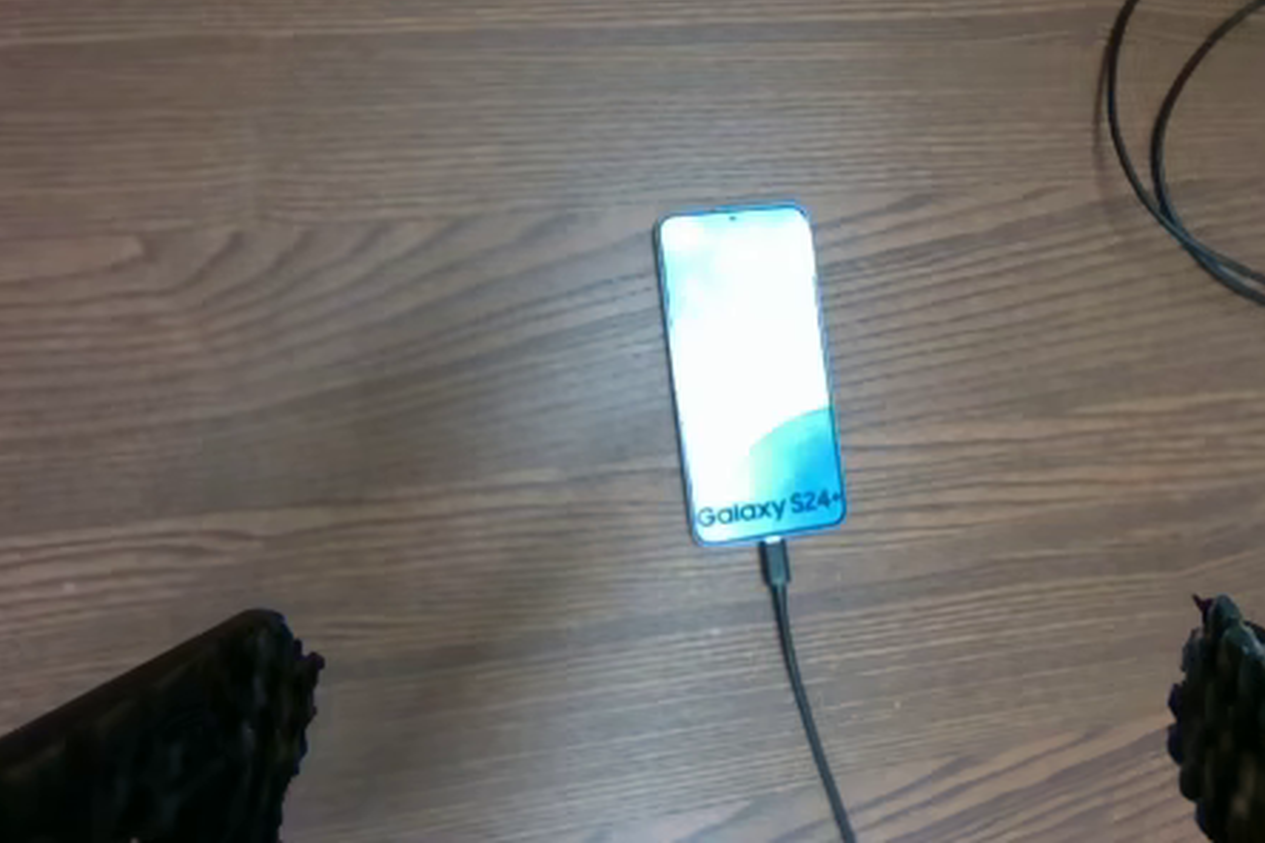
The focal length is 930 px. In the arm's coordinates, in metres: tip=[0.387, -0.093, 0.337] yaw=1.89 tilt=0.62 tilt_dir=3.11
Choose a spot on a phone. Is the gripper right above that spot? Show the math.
Phone: at (739, 271)
Going straight down, the gripper lands at: (566, 494)
Offset right in the image: about 0.077 m
Offset up in the image: about 0.106 m
Image right, in the arm's axes = (cos(yaw), sin(yaw)) = (cos(1.89), sin(1.89)) = (-0.314, 0.949)
Image up, in the arm's axes = (-sin(yaw), cos(yaw)) = (-0.949, -0.314)
Move = offset right * image right + offset up * image up = 0.077 * (-0.314, 0.949) + 0.106 * (-0.949, -0.314) = (-0.125, 0.040) m
New position = tip + move = (0.387, -0.093) + (-0.125, 0.040) = (0.262, -0.053) m
Length of the move = sqrt((-0.125)^2 + 0.040^2) = 0.131 m
Lined up (within 0.02 m)? 0.131 >= 0.02, so no
